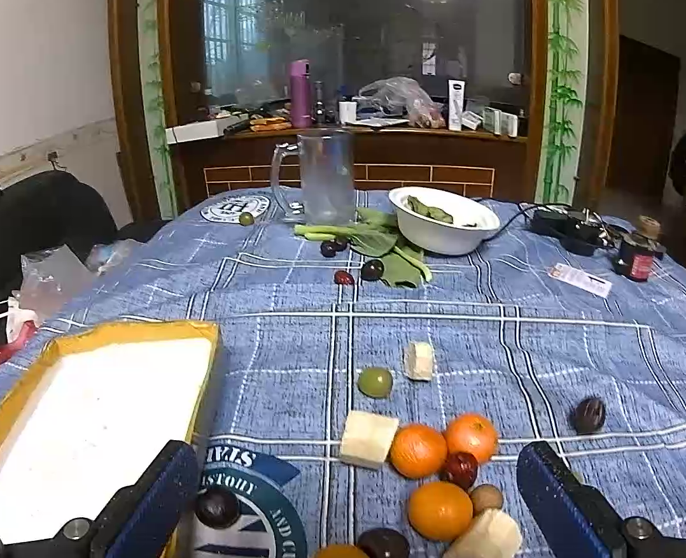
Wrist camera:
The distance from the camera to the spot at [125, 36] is 1145 millimeters.
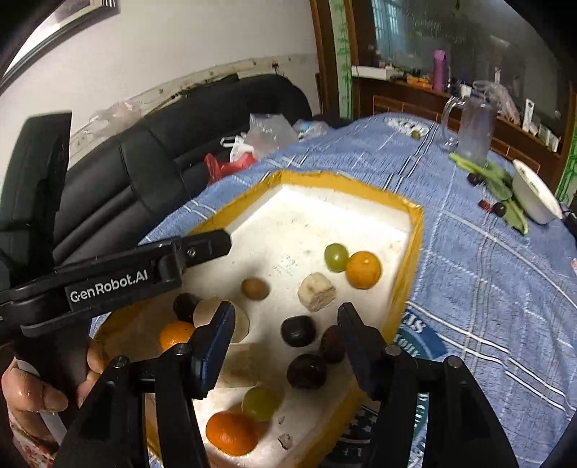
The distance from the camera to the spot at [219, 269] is 216 millimeters.
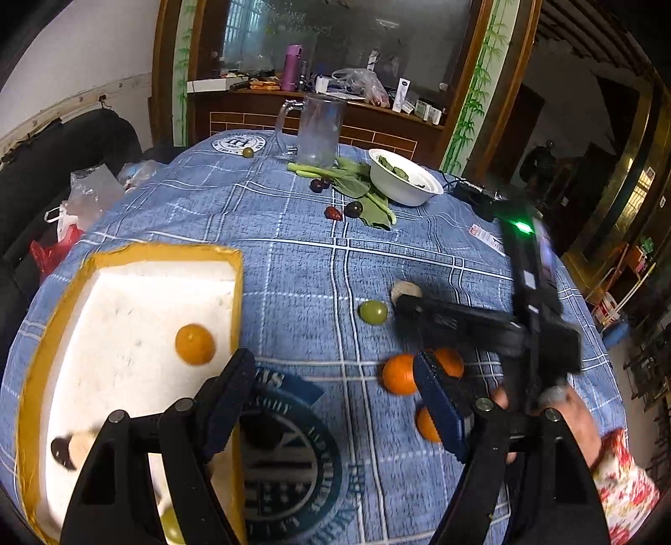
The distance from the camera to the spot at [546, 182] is 2210 millimeters.
